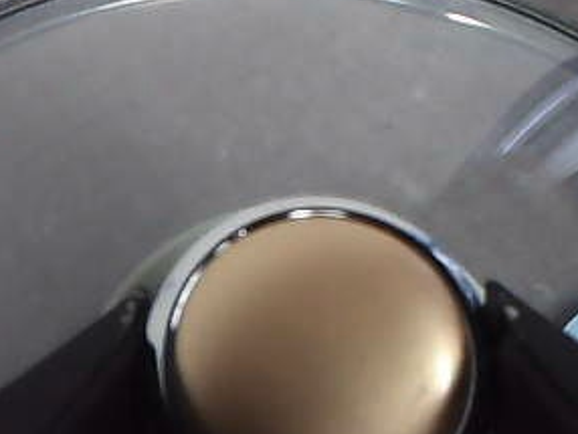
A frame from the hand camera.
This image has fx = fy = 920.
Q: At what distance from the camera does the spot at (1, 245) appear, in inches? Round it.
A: 19
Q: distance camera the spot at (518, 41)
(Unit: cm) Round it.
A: 20
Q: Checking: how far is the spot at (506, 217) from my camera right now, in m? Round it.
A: 0.61
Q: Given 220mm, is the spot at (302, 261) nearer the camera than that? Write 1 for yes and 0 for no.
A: 1
